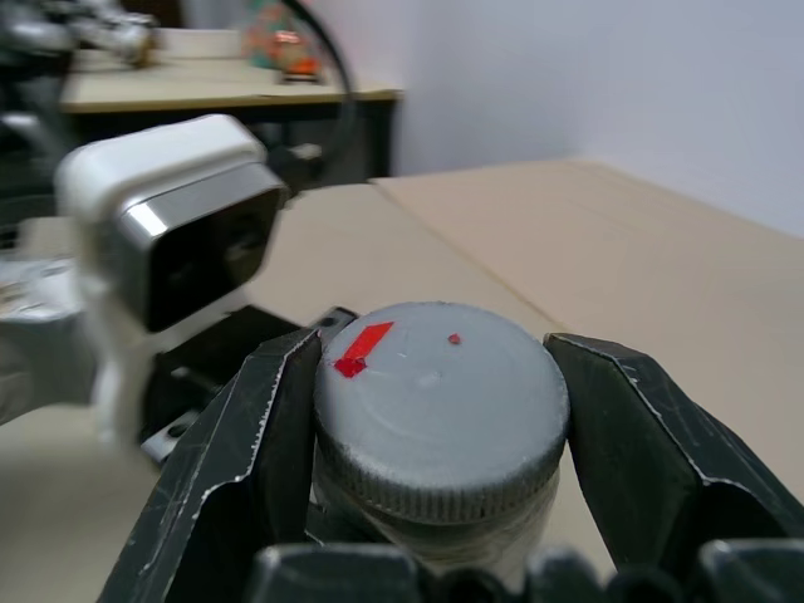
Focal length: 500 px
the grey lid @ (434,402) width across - 4.4 centimetres
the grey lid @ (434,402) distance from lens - 8.8 centimetres
